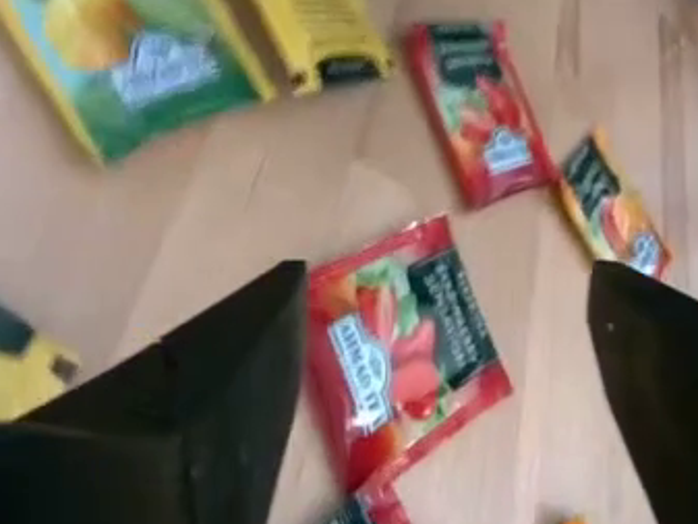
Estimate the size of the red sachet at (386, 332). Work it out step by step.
True size ≈ 6.3 cm
Edge pixels: (356, 253), (432, 448)
Size in the image = √((432 − 356)² + (448 − 253)²) = 209 px
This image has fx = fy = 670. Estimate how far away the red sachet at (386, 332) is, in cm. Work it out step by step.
Depth = focal length × true size / size in the image = 670 × 6.3 / 209 = 20.2 cm
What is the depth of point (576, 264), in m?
0.287
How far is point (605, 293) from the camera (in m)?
0.093
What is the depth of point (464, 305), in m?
0.230
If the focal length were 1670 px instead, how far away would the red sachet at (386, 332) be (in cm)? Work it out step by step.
Depth = focal length × true size / size in the image = 1670 × 6.3 / 209 = 50.3 cm
